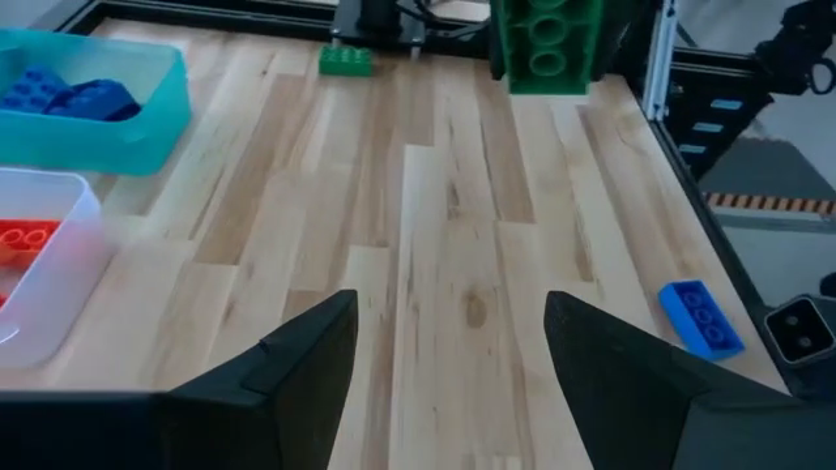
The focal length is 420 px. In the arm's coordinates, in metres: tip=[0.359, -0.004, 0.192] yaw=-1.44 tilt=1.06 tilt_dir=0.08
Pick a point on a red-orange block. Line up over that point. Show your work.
Red-orange block: pixel (24, 234)
Going straight down, the gripper lands: below the picture
Offset right in the picture ≈ -0.295 m
Offset up in the picture ≈ 0.149 m
Picture right, in the arm's axes = (cos(yaw), sin(yaw)) = (cos(-1.44), sin(-1.44)) = (0.130, -0.991)
Picture up, in the arm's axes = (-sin(yaw), cos(yaw)) = (0.991, 0.130)
Move = offset right × picture right + offset up × picture up = -0.295 × (0.130, -0.991) + 0.149 × (0.991, 0.130) = (0.109, 0.312) m
Target = tip + move = (0.359, -0.004) + (0.109, 0.312) = (0.468, 0.308) m
Distance to move = √(0.109² + 0.312²) = 0.330 m
Lined up to begin with (within 0.02 m)? 0.330 ≥ 0.02, so no
